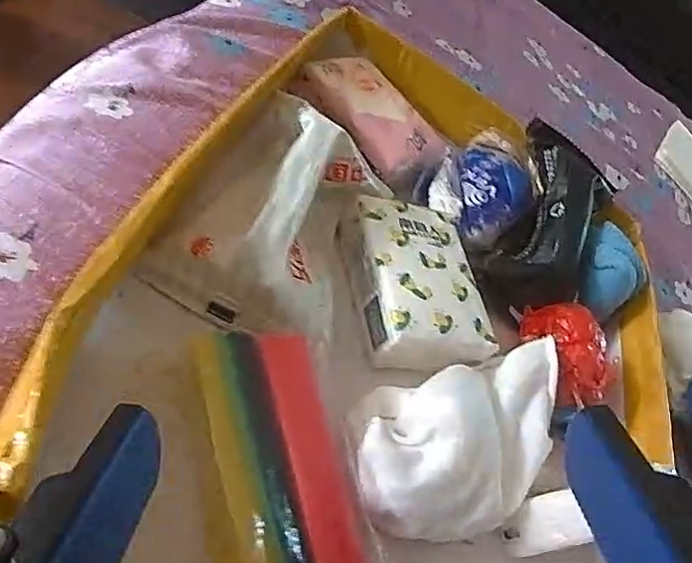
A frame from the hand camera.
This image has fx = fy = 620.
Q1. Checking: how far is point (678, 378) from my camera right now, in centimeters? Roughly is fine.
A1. Close to 34 centimeters.

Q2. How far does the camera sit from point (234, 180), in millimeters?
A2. It's roughly 233 millimeters from the lens.

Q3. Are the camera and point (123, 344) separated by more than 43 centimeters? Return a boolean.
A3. false

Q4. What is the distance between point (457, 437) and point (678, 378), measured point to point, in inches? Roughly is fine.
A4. The distance is about 8 inches.

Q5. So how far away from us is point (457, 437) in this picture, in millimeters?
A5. Point (457, 437) sits about 202 millimeters away.

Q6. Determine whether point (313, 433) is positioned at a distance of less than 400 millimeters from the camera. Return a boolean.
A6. true

